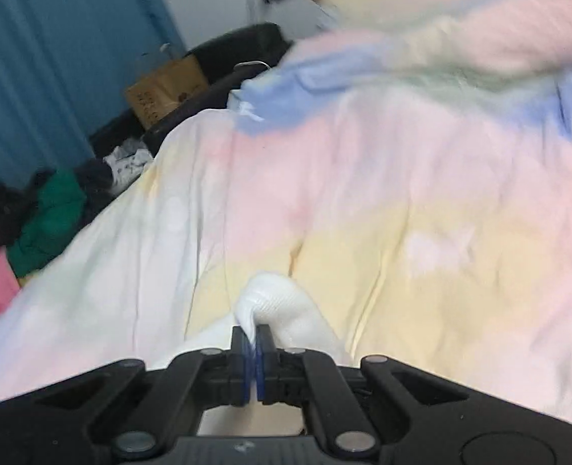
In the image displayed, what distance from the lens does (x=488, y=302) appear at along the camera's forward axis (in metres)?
0.228

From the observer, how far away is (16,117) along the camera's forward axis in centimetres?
113.9

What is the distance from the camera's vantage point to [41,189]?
3.266 feet

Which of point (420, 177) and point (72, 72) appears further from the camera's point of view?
point (72, 72)

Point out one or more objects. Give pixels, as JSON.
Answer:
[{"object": "garment", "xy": [280, 305]}]

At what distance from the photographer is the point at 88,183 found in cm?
98.6

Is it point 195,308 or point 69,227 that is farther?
point 69,227

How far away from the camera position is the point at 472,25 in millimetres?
425

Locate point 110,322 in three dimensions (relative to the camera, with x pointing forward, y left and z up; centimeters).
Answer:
(32.9, 16.9, -8.7)

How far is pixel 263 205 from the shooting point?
0.395m

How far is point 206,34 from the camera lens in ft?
4.886

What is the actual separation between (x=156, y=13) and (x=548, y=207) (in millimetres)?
1766

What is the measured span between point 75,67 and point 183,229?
1.323m

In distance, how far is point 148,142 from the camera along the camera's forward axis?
36.51 inches

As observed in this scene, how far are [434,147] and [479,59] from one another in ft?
0.635

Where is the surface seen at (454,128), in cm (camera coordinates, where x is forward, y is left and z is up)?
(37.6, -18.7, 11.5)

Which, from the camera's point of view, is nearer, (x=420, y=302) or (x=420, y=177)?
(x=420, y=302)

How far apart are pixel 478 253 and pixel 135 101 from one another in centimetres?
135.3
